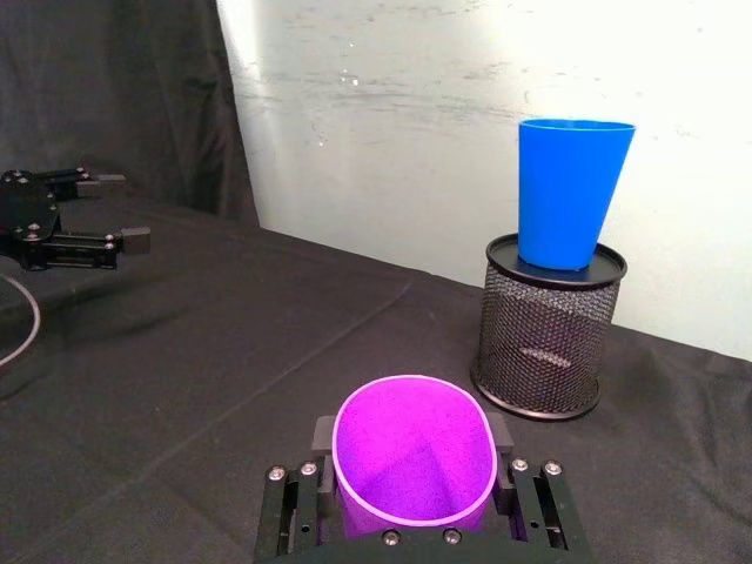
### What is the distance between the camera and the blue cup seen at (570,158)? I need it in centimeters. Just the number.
24.5

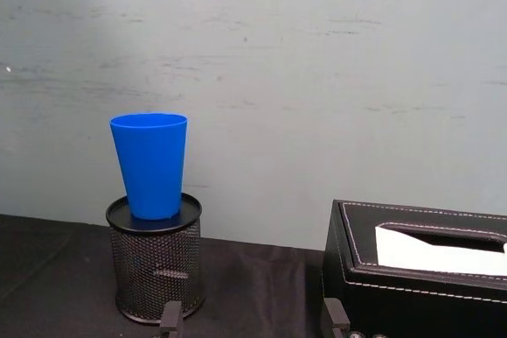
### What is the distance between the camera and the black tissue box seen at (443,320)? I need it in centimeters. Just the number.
23.4

